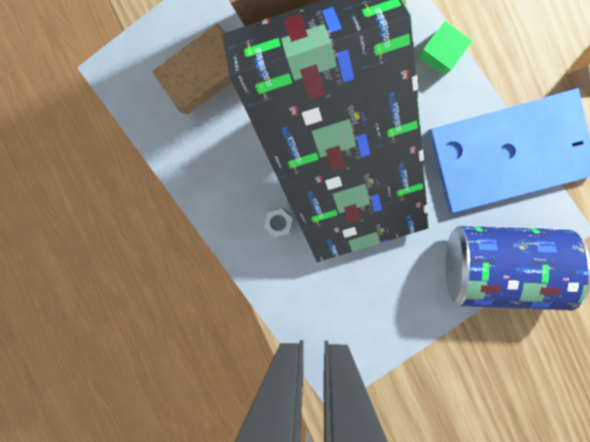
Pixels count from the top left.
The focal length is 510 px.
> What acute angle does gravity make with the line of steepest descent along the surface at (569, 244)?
43°
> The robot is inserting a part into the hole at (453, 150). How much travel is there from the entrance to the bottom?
0.2 inches
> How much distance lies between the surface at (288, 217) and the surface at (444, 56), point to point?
8.2 inches
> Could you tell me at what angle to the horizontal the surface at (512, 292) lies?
26°
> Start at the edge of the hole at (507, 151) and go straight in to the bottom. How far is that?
0.3 inches
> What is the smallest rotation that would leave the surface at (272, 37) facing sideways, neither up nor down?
50°
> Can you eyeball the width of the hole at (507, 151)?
0.6 inches
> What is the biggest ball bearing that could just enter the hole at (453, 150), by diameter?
0.7 inches
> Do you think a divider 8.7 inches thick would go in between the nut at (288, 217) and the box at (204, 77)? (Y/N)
N
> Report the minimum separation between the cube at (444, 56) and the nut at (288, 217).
7.8 inches
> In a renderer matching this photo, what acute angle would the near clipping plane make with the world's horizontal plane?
7°
